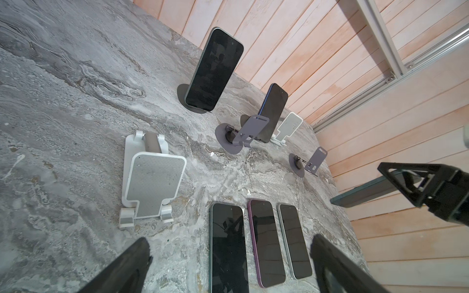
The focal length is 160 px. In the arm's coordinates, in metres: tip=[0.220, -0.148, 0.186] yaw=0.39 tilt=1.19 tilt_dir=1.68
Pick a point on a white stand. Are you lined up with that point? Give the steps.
White stand: pixel (154, 171)
Where the gripper would land if lowered straight down: (148, 267)
Error right in the image ~ -0.034 m (measured parallel to the ground, though from here the point appears right of the landing spot)
Error up in the image ~ 0.089 m
Image right, in the arm's axes = (cos(yaw), sin(yaw)) = (cos(0.39), sin(0.39)) = (0.925, 0.380)
Image up, in the arm's axes = (-sin(yaw), cos(yaw)) = (-0.380, 0.925)
Move = error right * image right + error up * image up = -0.034 * (0.925, 0.380) + 0.089 * (-0.380, 0.925) = (-0.065, 0.069) m
Goal = tip + move = (0.220, -0.148) + (-0.065, 0.069) = (0.155, -0.079) m
Distance to move = sqrt((-0.065)**2 + 0.069**2) = 0.095 m
Lined up (within 0.02 m)? 0.095 >= 0.02, so no
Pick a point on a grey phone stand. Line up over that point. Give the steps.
Grey phone stand: pixel (258, 121)
Where the gripper would land if lowered straight down: (148, 267)
Error right in the image ~ 0.131 m
Error up in the image ~ 0.240 m
Image right, in the arm's axes = (cos(yaw), sin(yaw)) = (cos(0.39), sin(0.39)) = (0.925, 0.380)
Image up, in the arm's axes = (-sin(yaw), cos(yaw)) = (-0.380, 0.925)
Move = error right * image right + error up * image up = 0.131 * (0.925, 0.380) + 0.240 * (-0.380, 0.925) = (0.030, 0.272) m
Goal = tip + move = (0.220, -0.148) + (0.030, 0.272) = (0.250, 0.124) m
Distance to move = sqrt(0.030**2 + 0.272**2) = 0.274 m
Lined up already (within 0.02 m)? 0.274 >= 0.02, so no
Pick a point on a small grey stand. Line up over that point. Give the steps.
Small grey stand: pixel (199, 111)
Where the gripper would land if lowered straight down: (148, 267)
Error right in the image ~ 0.035 m
Error up in the image ~ 0.299 m
Image right, in the arm's axes = (cos(yaw), sin(yaw)) = (cos(0.39), sin(0.39)) = (0.925, 0.380)
Image up, in the arm's axes = (-sin(yaw), cos(yaw)) = (-0.380, 0.925)
Move = error right * image right + error up * image up = 0.035 * (0.925, 0.380) + 0.299 * (-0.380, 0.925) = (-0.081, 0.290) m
Goal = tip + move = (0.220, -0.148) + (-0.081, 0.290) = (0.139, 0.142) m
Distance to move = sqrt((-0.081)**2 + 0.290**2) = 0.301 m
Lined up already (within 0.02 m)? 0.301 >= 0.02, so no
